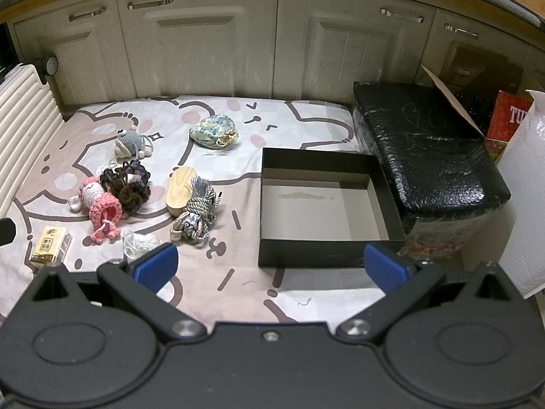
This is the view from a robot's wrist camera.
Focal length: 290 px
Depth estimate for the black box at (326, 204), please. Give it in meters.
0.482 m
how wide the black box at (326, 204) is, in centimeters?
21.6 cm
